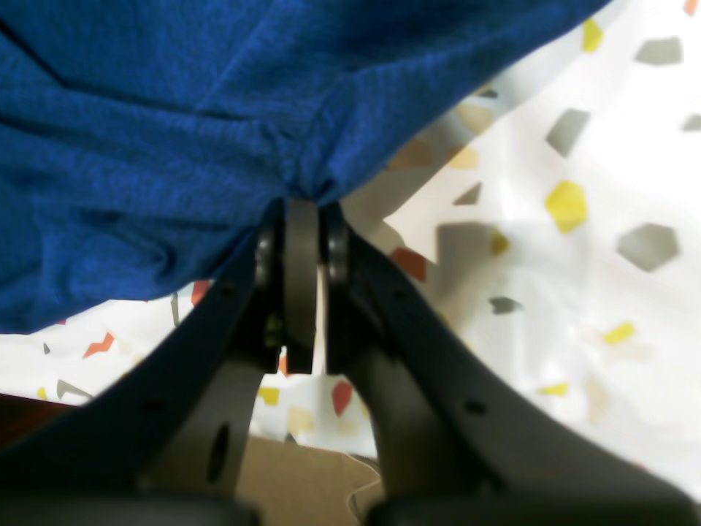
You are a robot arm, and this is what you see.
distance camera to the t-shirt at (61, 147) - 0.134 m
depth to the spot at (626, 77) - 0.109 m
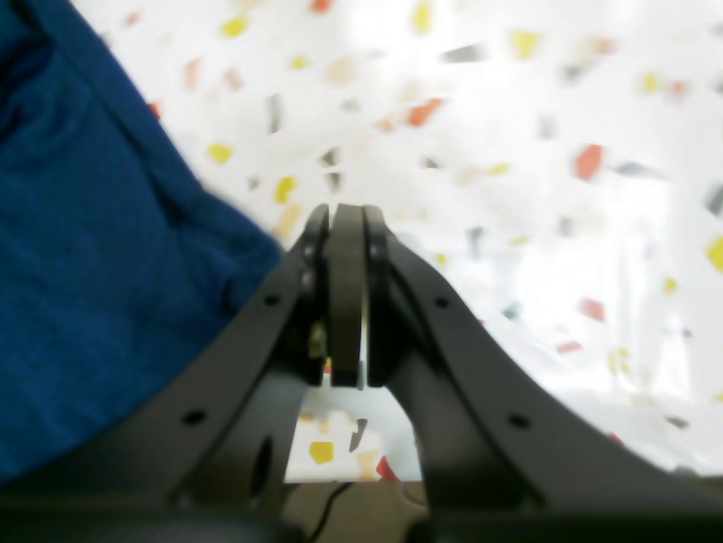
distance camera to the t-shirt at (22, 265) - 0.210 m
depth to the spot at (170, 468) - 0.049 m
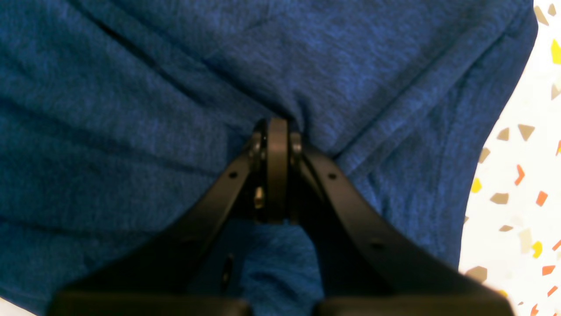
distance camera to the t-shirt at (131, 87) - 0.103 m
depth to the spot at (559, 261) - 0.142 m
